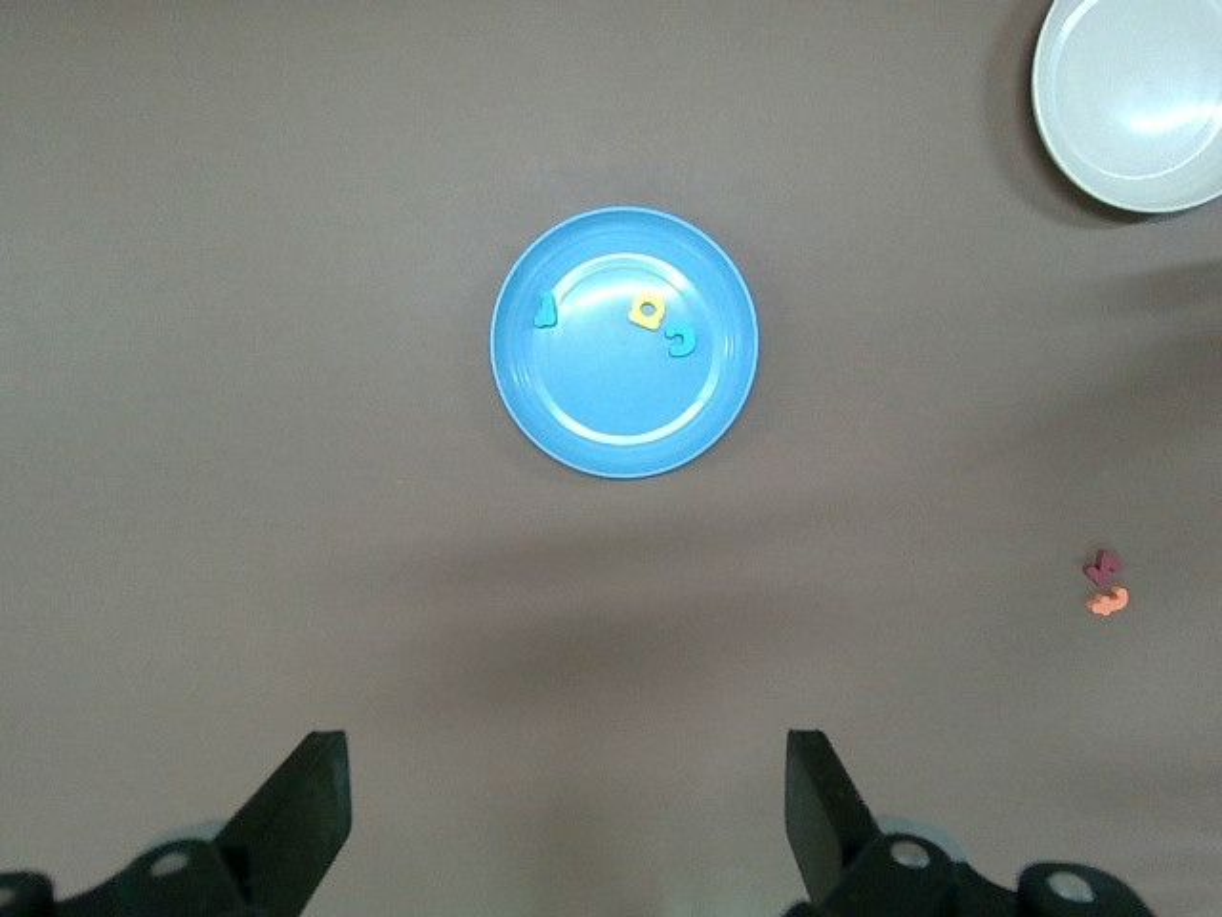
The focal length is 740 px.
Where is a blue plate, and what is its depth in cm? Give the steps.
Pixel: (625, 333)
Opposite edges: (624, 209), (624, 476)
Apparent size = 476 − 209 = 267 px
True size ≈ 19.8 cm
Depth = focal length × true size / apparent size = 740 × 19.8 / 267 = 54.9 cm
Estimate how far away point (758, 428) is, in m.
0.58
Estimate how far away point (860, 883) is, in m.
0.10
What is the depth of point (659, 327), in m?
0.56
